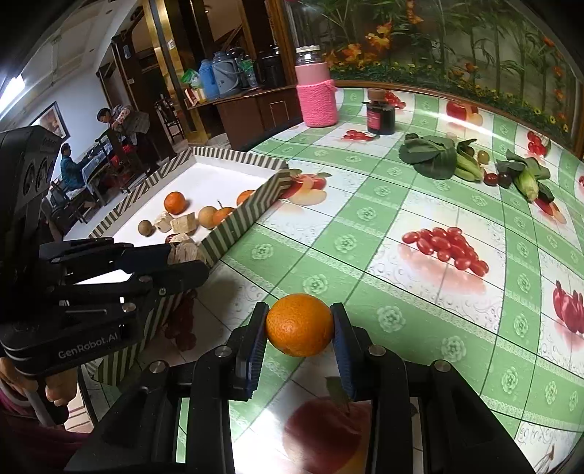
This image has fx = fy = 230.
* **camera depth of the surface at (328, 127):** 42 centimeters
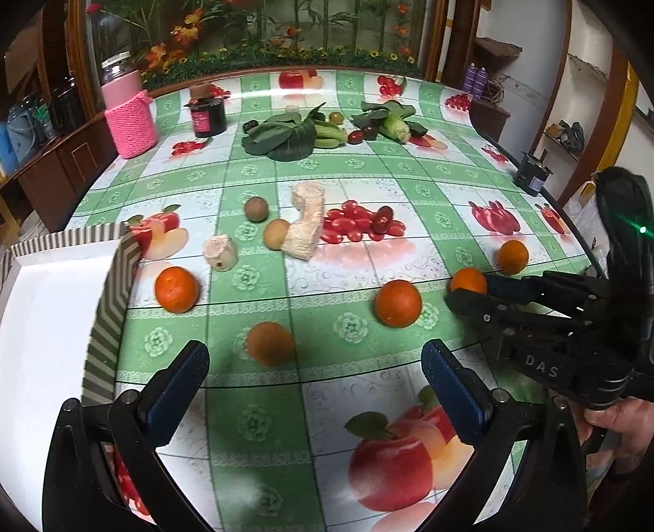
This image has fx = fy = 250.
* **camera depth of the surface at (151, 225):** 21 centimeters
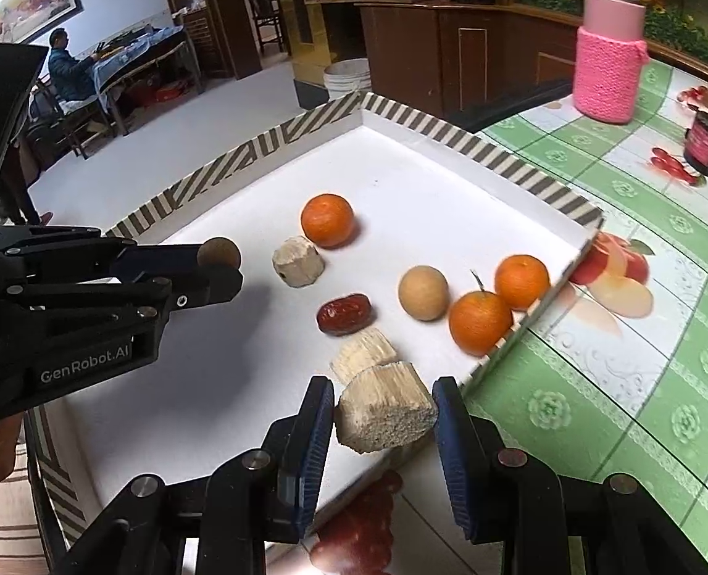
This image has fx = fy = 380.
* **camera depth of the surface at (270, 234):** 25 centimeters
